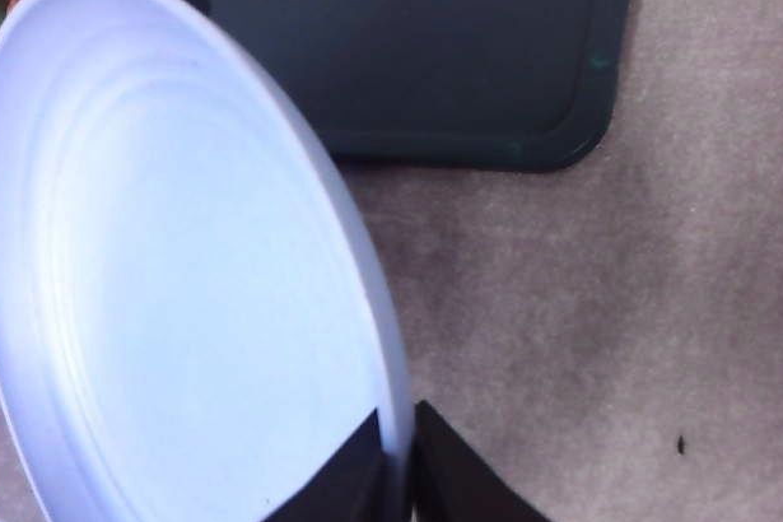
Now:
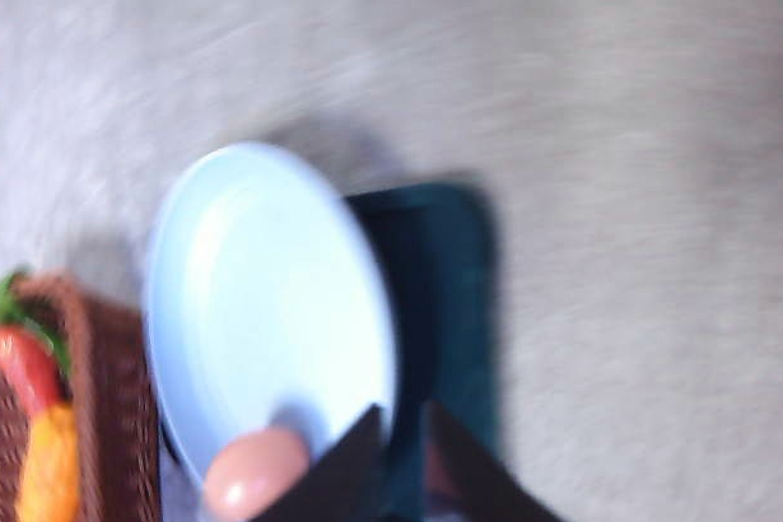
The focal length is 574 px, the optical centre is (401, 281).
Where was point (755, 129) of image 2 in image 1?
out of view
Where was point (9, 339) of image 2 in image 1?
out of view
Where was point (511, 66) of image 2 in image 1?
out of view
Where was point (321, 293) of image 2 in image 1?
out of view
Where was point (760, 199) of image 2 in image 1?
out of view
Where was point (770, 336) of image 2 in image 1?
out of view
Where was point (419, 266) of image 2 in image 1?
out of view
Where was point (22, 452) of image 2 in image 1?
out of view
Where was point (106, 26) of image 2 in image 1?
out of view
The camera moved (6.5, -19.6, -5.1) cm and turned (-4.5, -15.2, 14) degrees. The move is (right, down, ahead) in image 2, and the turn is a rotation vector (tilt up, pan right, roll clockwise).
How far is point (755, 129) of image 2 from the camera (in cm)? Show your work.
In image 1: out of view, so can't triangulate
Estimated depth ≈ 16.7 cm
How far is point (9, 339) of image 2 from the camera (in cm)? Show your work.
In image 1: out of view, so can't triangulate
Estimated depth ≈ 43.0 cm
